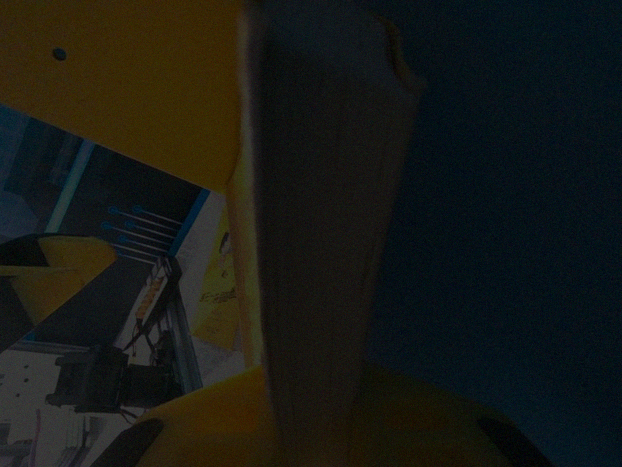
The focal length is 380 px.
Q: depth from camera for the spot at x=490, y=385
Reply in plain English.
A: The camera is 4.3 inches from the spot at x=490, y=385.
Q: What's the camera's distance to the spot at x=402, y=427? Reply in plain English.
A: Estimated at 2.5 inches.
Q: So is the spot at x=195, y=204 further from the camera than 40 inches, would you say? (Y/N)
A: N
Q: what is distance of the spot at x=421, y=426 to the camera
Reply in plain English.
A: It's about 2.5 inches away.
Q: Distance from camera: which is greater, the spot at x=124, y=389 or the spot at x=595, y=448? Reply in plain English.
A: I think the spot at x=124, y=389.
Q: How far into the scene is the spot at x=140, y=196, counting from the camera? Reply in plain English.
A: 29.0 inches or so.
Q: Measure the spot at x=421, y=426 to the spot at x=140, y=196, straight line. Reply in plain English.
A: Roughly 30.3 inches.
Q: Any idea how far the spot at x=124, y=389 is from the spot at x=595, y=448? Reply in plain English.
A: Around 22.5 inches, point to point.
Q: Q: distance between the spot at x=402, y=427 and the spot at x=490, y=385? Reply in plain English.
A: About 2.3 inches.
